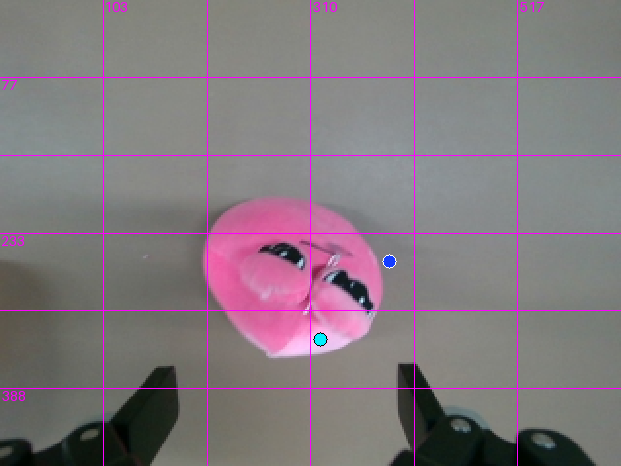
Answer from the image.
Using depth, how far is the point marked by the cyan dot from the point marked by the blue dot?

172 mm

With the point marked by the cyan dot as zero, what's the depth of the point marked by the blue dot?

138 mm

